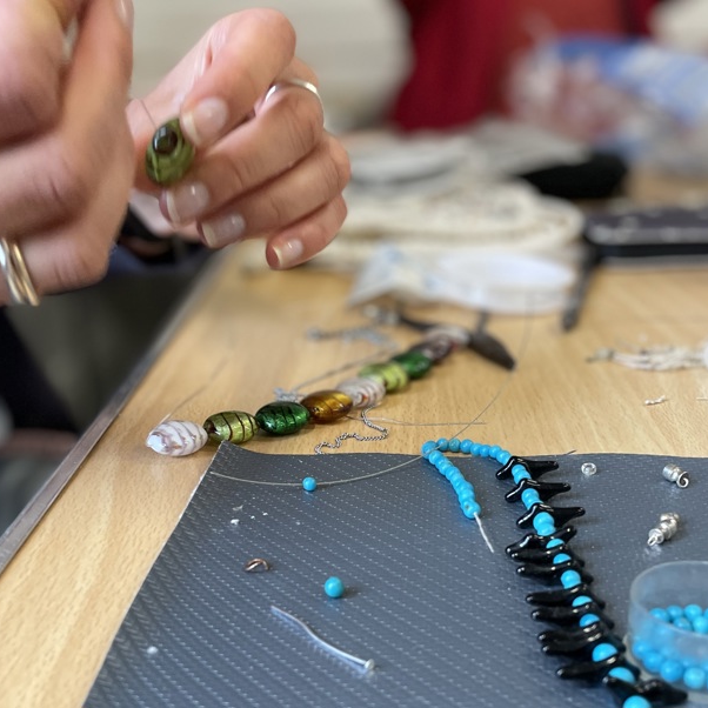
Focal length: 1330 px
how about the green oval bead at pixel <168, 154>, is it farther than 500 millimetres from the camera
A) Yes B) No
B) No
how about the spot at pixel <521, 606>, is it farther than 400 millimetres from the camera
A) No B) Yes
A) No
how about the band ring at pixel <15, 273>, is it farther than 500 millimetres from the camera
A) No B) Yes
A) No
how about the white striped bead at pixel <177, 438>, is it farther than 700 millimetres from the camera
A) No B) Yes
A) No
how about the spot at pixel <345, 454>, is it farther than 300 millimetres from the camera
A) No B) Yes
B) Yes
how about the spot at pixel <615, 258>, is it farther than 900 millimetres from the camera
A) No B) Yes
A) No
